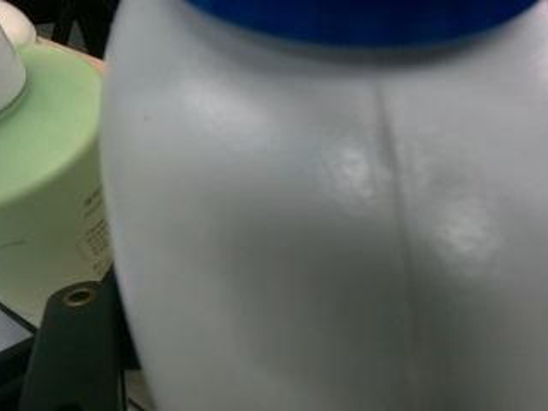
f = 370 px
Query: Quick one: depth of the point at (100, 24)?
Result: Around 132.3 centimetres.
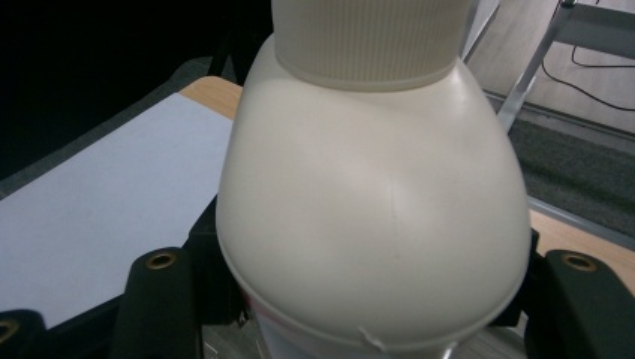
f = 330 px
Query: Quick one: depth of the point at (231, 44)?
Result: Around 134.1 centimetres.
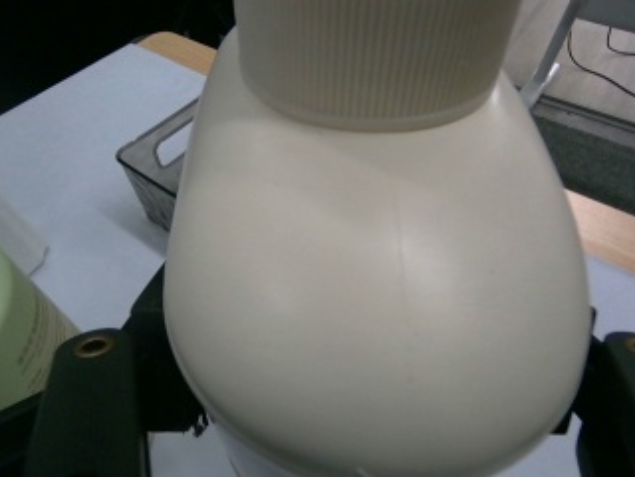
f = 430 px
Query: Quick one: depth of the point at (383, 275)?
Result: Around 6.0 centimetres.
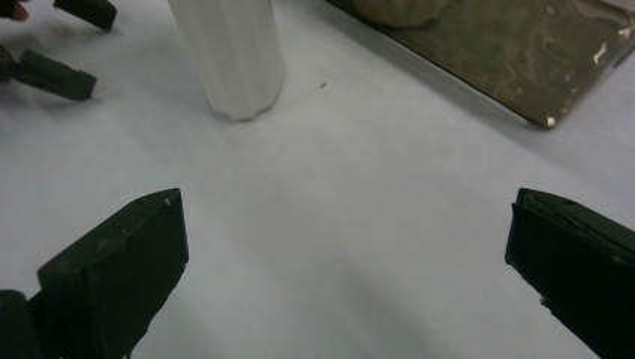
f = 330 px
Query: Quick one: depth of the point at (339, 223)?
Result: Around 17.8 centimetres.
